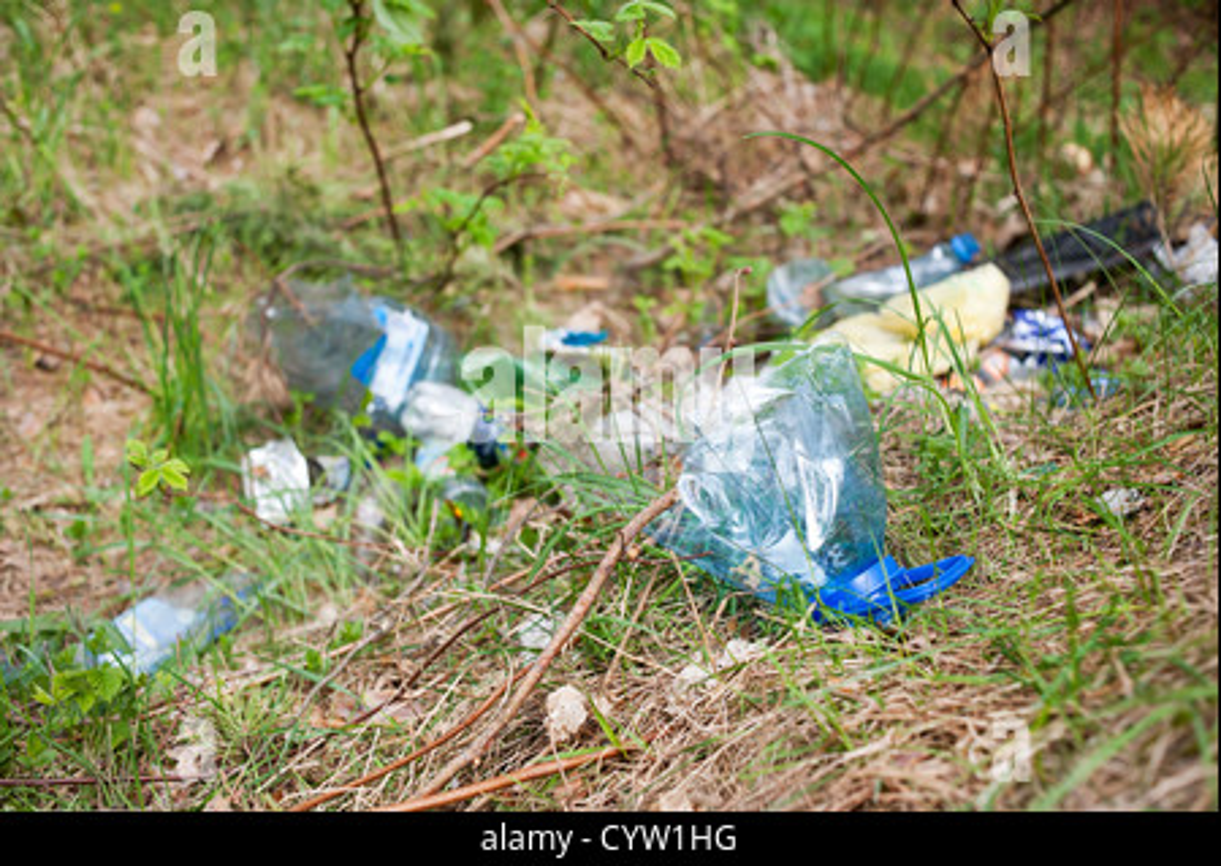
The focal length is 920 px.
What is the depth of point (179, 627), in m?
1.928
